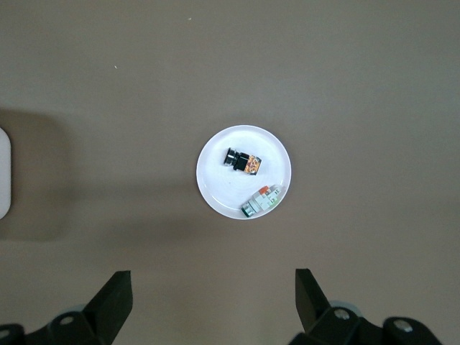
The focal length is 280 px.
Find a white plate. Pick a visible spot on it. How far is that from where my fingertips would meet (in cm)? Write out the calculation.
Where the fingertips would meet: pixel (213, 274), depth ≈ 16.4 cm
White plate: pixel (226, 187), depth ≈ 55.7 cm
Forward = object depth - fingertip depth = 55.7 - 16.4 = 39.3 cm
Right of the fingertips ≈ 0.0 cm
Down from the fingertips ≈ -3.3 cm
Total distance = sqrt(forward^2 + right^2 + down^2) = sqrt(39.3^2 + 0.0^2 + (-3.3)^2) = 39.4 cm
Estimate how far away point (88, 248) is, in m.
0.566
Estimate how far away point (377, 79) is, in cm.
54.2
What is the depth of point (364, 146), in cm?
55.6
